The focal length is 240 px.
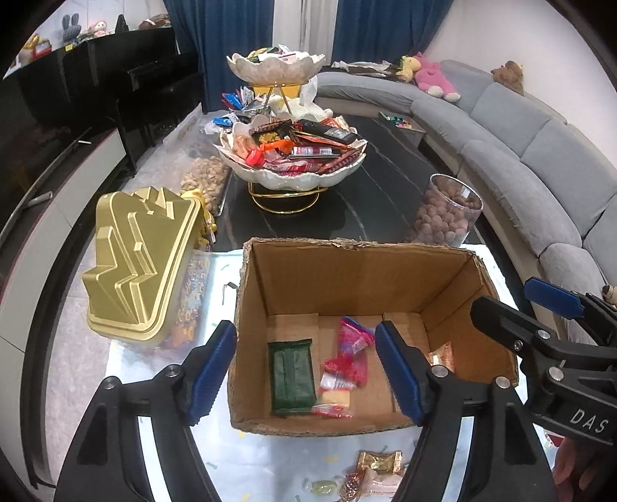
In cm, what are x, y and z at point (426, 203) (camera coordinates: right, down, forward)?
(18.5, -9.0, 32.3)

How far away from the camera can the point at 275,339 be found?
288 millimetres

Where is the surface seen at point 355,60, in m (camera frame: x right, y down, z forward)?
(0.497, -2.021, 1.699)

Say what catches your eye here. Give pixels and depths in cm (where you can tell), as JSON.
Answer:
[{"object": "gold tin", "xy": [142, 263], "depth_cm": 20.4}, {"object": "grey sofa", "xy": [540, 154]}, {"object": "open cardboard box", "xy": [358, 270], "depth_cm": 22.7}, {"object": "green packet", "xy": [291, 377], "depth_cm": 24.7}]

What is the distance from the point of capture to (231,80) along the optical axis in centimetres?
171.3

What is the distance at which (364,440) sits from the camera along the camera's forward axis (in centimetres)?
22.0

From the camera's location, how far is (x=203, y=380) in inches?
2.95

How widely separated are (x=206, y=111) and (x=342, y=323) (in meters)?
2.559

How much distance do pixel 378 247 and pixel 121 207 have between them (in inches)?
10.06

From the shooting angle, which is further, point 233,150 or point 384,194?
point 384,194

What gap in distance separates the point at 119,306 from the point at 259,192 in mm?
318

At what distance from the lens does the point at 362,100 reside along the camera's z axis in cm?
141.4

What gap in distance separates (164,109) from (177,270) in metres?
1.831

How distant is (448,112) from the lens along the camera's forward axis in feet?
3.771

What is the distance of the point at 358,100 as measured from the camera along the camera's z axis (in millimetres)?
1416

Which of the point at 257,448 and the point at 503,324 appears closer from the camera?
the point at 503,324

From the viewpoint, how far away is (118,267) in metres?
0.179

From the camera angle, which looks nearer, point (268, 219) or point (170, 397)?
point (170, 397)
